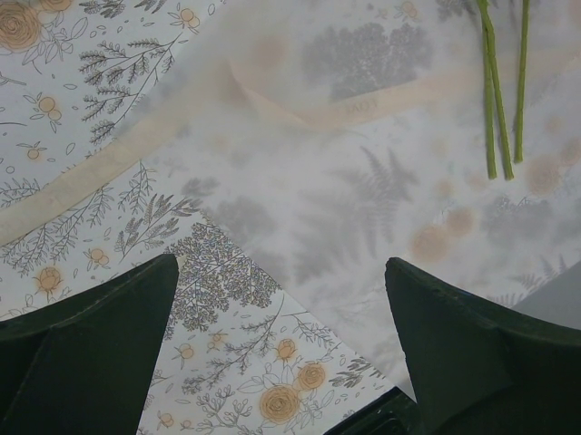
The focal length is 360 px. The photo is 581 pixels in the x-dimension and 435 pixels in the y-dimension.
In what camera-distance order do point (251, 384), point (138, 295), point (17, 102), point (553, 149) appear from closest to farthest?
point (138, 295) → point (17, 102) → point (251, 384) → point (553, 149)

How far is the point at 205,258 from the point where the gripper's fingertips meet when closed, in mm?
188

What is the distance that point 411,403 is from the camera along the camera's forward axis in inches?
14.63

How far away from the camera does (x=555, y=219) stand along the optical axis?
37.6 cm

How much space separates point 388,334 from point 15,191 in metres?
0.36

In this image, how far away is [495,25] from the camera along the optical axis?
13.59 inches

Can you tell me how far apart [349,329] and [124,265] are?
21.9 cm

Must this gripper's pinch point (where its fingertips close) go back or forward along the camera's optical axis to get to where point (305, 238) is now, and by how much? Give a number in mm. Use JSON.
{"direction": "forward", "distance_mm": 186}

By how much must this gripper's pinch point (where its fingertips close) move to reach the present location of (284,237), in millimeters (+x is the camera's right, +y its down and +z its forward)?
(3, -2, 183)

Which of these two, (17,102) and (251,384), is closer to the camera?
(17,102)

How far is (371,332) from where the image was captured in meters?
0.35

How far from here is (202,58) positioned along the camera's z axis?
30.6 cm

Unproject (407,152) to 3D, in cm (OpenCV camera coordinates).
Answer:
(12.0, -6.6, 34.3)

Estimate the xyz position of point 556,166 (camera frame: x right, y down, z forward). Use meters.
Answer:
(0.288, -0.058, 0.371)

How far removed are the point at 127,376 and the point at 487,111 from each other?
1.260 ft

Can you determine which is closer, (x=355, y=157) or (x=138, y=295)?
(x=138, y=295)

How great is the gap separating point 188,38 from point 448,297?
11.80 inches

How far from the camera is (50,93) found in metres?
0.29

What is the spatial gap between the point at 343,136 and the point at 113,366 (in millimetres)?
284

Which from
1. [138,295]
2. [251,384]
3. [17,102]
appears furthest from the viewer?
[251,384]

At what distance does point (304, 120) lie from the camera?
0.33m

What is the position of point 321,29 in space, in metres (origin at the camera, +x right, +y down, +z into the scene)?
(0.035, -0.173, 0.320)

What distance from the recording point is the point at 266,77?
0.32 meters

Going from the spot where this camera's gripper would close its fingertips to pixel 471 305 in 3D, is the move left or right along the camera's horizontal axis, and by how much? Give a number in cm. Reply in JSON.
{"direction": "right", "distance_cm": 5.0}

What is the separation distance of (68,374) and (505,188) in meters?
0.40

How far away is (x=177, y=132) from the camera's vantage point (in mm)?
309
